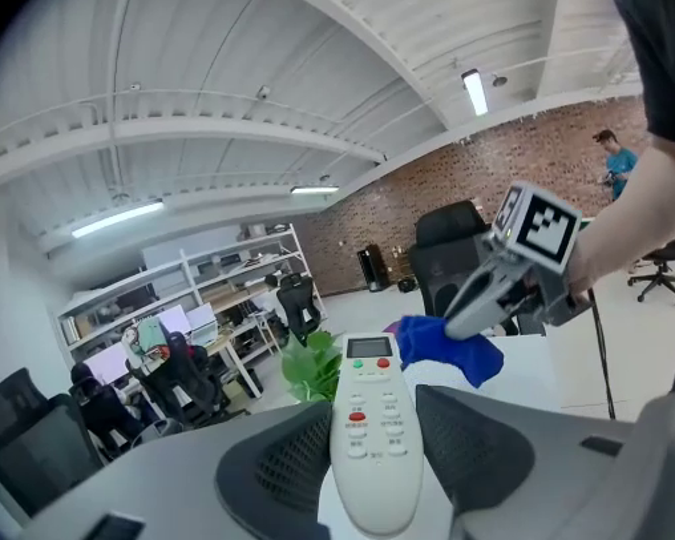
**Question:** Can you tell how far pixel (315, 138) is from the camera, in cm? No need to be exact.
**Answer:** Around 270 cm.

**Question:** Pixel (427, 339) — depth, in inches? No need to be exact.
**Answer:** Around 8 in.

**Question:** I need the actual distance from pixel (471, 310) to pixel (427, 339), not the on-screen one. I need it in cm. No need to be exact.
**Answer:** Around 6 cm.

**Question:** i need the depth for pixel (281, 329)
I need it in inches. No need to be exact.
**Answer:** Around 109 in.

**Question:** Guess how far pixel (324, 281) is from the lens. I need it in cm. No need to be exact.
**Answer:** Around 597 cm.

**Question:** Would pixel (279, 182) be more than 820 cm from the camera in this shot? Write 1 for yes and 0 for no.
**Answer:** 0

